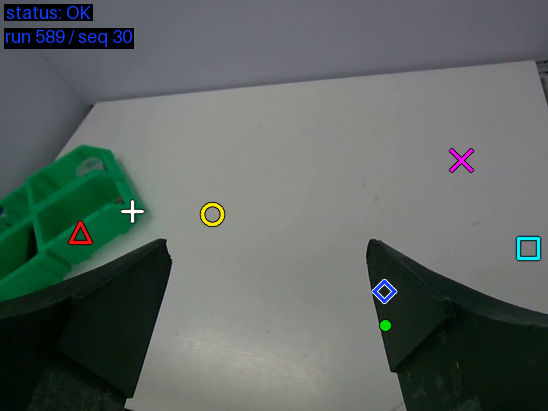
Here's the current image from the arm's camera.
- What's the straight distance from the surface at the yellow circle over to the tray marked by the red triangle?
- The surface at the yellow circle and the tray marked by the red triangle are 9.4 in apart.
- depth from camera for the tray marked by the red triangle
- Looking through the camera, the tray marked by the red triangle is about 24.6 in away.
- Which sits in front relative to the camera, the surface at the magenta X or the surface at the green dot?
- Weighing the surface at the magenta X against the surface at the green dot for camera distance, the nearer is the surface at the green dot.
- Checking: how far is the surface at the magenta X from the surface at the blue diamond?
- Between the surface at the magenta X and the surface at the blue diamond, the distance is 20.4 in.
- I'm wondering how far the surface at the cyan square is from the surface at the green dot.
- A straight line from the surface at the green dot to the surface at the cyan square would be 17.4 in long.
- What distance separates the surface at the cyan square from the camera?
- From the lens, the surface at the cyan square is about 17.6 in away.
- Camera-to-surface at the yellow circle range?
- Along the camera's viewing axis, the surface at the yellow circle is 25.3 in out.
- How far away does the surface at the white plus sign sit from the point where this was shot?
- Along the camera's viewing axis, the surface at the white plus sign is 26.0 in out.
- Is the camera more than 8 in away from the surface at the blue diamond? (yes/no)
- No.
